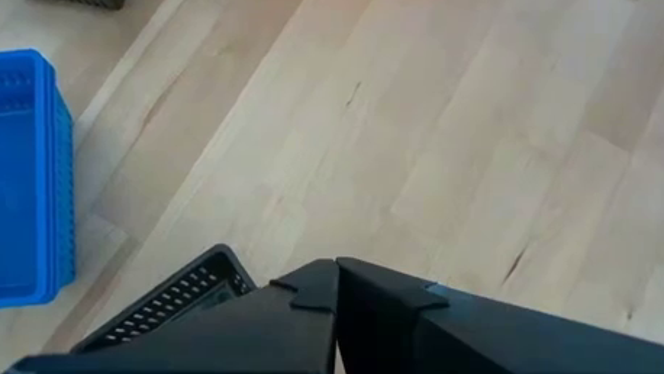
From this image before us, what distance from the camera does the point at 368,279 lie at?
82 millimetres

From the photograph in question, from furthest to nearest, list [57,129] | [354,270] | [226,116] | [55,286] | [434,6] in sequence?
1. [434,6]
2. [226,116]
3. [57,129]
4. [55,286]
5. [354,270]

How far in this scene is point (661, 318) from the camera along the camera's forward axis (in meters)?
0.368

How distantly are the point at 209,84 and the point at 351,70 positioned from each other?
0.111 meters

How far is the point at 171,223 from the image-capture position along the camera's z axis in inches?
12.80

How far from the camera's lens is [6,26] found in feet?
1.113

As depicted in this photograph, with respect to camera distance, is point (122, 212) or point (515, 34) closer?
point (122, 212)

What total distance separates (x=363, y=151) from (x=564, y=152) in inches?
6.35

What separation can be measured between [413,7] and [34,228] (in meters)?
0.335

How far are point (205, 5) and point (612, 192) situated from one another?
35.3 cm

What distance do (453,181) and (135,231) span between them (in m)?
0.237

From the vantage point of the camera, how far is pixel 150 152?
335mm

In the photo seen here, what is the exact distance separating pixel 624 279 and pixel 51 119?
1.370 feet

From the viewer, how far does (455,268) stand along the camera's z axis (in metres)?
0.351

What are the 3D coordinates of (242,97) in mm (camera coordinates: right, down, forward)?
(-69, -68, 356)

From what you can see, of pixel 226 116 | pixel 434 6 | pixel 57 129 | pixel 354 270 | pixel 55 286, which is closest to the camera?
pixel 354 270

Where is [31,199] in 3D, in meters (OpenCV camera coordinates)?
(-0.207, 0.008, 0.304)

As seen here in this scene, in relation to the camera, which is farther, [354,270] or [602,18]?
[602,18]

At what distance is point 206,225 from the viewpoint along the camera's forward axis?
12.96 inches

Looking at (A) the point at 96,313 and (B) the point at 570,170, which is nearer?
(A) the point at 96,313

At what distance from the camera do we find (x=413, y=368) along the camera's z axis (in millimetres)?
61

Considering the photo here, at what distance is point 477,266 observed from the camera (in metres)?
0.354

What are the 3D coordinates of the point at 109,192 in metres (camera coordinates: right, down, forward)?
(-0.160, 0.003, 0.323)
